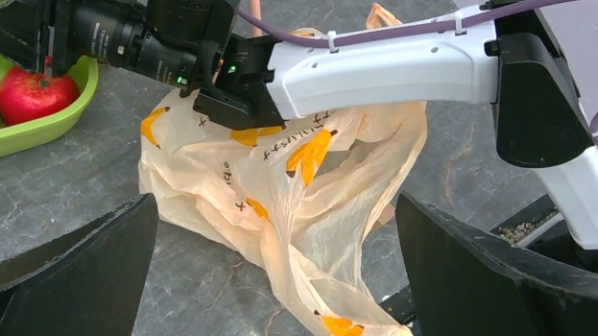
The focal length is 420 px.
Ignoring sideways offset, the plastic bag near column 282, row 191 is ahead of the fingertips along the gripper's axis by 12.9 centimetres.
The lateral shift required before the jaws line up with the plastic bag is 0.3 centimetres to the right.
